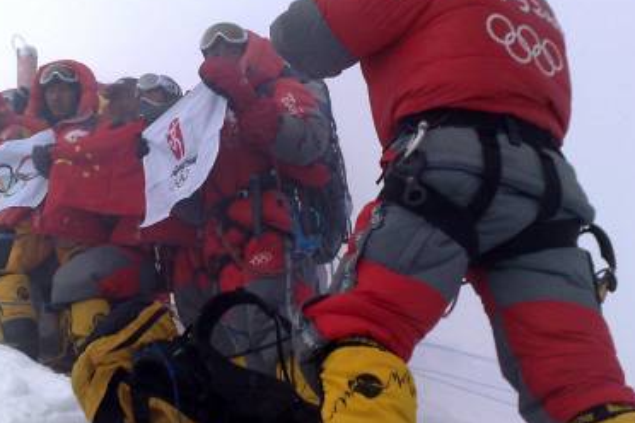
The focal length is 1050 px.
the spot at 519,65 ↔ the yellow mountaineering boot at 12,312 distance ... 2.5 m
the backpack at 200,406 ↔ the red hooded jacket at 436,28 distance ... 1.1 m
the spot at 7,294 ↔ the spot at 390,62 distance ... 2.2 m
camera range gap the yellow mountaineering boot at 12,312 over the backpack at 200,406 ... 1.7 m
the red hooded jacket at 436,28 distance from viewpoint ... 2.6 m
